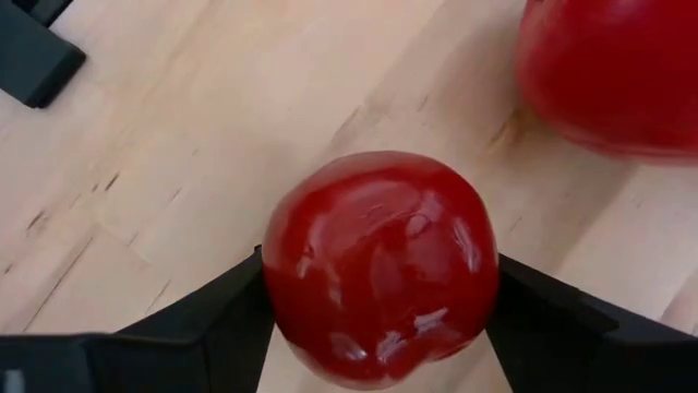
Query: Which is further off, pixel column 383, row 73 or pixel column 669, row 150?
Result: Pixel column 383, row 73.
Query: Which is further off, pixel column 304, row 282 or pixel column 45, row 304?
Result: Pixel column 45, row 304.
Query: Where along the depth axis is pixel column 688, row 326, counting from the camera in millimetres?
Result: Approximately 135 millimeters.
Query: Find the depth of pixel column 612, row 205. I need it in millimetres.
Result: Approximately 136 millimeters.
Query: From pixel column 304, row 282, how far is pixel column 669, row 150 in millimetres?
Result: Approximately 94 millimeters.
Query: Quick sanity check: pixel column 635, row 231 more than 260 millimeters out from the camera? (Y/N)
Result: N.
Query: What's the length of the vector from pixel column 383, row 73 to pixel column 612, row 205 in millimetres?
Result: Approximately 102 millimeters.
